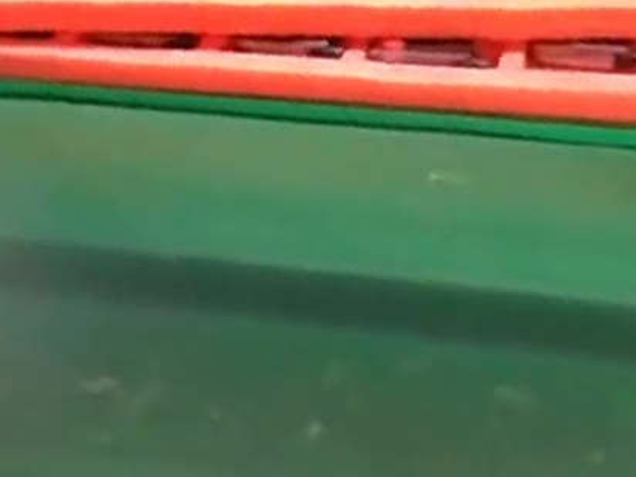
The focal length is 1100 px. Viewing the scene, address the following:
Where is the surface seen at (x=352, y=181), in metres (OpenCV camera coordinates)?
(0.022, -0.036, 0.697)

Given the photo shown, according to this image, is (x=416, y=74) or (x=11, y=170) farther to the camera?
(x=11, y=170)

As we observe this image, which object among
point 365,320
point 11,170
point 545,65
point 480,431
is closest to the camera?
point 480,431

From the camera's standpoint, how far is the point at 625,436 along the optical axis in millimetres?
522

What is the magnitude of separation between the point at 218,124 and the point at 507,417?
13.34 inches

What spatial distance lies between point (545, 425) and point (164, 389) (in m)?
0.20

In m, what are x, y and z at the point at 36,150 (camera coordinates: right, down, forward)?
(-0.206, -0.065, 0.823)

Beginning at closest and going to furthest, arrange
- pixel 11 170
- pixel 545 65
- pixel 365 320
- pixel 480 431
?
pixel 480 431
pixel 365 320
pixel 545 65
pixel 11 170

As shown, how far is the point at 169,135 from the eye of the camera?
0.79 meters

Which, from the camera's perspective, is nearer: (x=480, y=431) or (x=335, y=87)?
(x=480, y=431)

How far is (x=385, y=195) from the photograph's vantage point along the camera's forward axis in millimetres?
679

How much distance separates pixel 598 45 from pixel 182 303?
32.8 cm

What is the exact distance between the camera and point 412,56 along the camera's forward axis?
74.9cm

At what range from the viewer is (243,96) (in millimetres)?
785

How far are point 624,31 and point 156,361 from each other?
379 mm

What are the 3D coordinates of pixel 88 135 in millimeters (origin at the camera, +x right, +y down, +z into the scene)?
(-166, -75, 815)

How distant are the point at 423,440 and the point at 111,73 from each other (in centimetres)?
41.4

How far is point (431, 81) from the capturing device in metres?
0.75

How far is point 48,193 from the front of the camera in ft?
2.65

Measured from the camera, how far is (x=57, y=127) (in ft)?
2.70

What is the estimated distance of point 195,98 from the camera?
802 millimetres

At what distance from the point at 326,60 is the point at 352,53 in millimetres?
19
